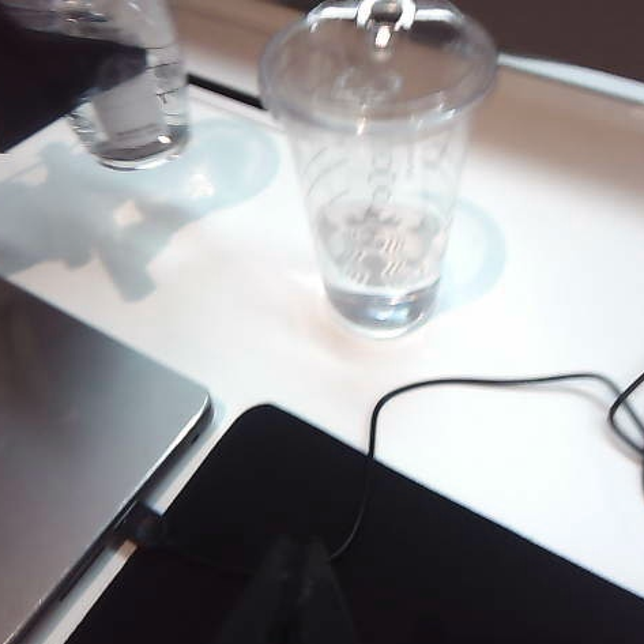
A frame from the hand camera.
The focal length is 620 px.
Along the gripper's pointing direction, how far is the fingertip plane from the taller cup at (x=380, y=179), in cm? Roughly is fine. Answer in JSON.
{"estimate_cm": 18}

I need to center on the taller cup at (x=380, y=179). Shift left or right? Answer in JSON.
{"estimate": "right"}

